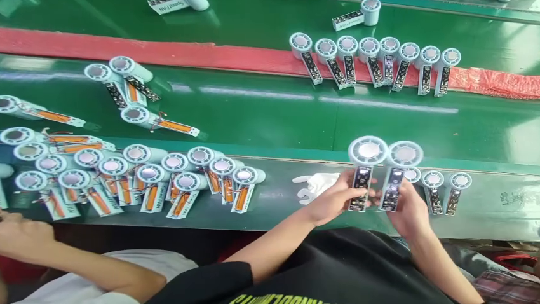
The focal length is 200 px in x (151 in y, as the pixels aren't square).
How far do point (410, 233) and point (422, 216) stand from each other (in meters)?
0.041

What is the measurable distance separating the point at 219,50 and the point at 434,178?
2.500 feet

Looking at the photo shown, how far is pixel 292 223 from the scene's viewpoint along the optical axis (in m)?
0.290

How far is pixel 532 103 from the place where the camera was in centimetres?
43.5

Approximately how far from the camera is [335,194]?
263 mm

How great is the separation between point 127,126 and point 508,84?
1.118 metres

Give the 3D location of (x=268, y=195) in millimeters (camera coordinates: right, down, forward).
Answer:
(-7, 154, 577)

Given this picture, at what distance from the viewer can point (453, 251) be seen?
658 mm

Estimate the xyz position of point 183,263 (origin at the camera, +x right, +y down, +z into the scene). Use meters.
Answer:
(-0.274, 0.477, 0.738)

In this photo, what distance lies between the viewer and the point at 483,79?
0.478 metres

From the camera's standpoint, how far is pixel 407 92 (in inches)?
22.58

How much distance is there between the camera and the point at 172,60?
780mm

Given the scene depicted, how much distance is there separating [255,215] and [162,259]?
0.431 meters

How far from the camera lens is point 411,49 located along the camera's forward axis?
1.710 feet

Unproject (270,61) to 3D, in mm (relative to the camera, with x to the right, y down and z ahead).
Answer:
(14, -335, 689)

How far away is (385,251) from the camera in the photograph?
0.914ft

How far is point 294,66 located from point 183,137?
1.358ft

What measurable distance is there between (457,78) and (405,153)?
0.525 meters
